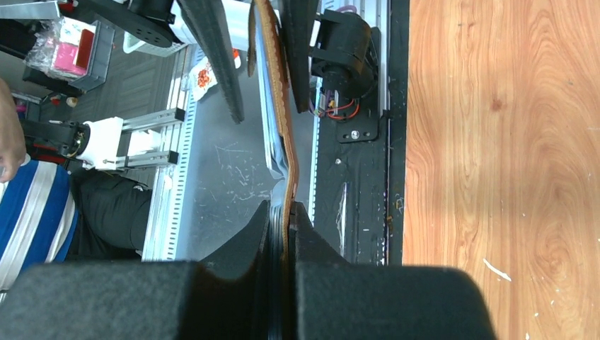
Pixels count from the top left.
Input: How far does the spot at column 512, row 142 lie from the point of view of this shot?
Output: 37.8 cm or so.
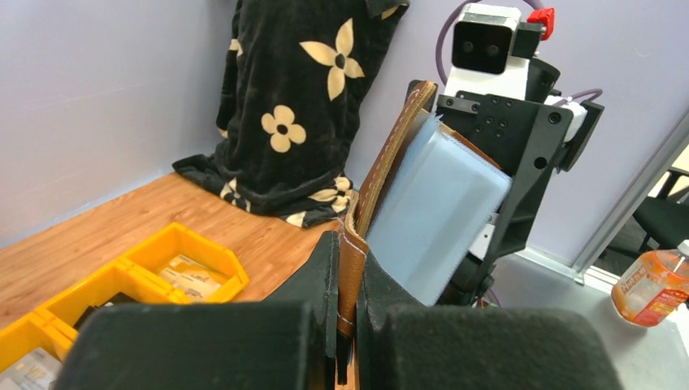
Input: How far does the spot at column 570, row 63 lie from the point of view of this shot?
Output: 69.4 cm or so.
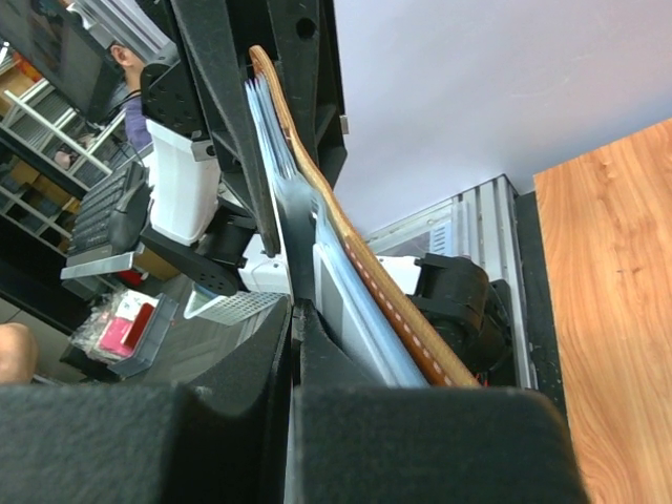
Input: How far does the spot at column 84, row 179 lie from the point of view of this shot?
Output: 406.6 cm or so.
